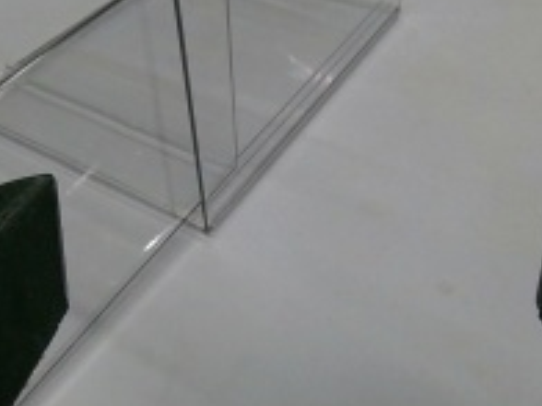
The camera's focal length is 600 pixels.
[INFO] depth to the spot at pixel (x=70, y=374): 193 mm.
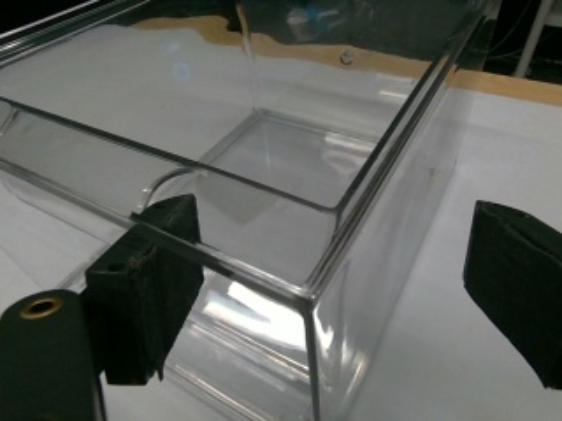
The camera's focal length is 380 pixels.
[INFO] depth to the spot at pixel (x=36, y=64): 154 mm.
